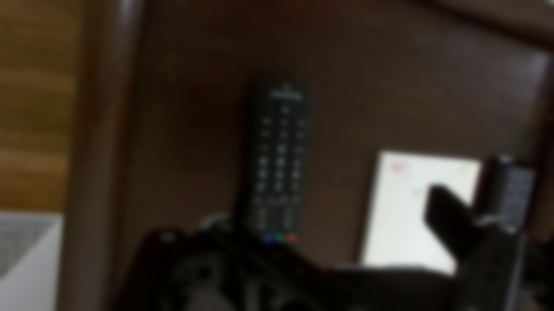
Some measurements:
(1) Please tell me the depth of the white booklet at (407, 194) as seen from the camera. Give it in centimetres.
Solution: Its depth is about 32.6cm.
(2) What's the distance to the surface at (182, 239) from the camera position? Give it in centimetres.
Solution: About 10.7cm from the camera.
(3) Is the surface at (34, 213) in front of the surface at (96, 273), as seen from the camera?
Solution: No.
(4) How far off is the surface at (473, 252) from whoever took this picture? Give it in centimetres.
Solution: I'd estimate 9.4cm.
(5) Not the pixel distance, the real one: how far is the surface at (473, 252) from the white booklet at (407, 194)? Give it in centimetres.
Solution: Around 24.4cm.
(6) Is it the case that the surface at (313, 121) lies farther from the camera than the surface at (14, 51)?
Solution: No.
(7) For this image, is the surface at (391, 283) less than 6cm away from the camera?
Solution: No.
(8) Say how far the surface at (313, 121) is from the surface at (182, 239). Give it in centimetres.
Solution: That's roughly 20.5cm.
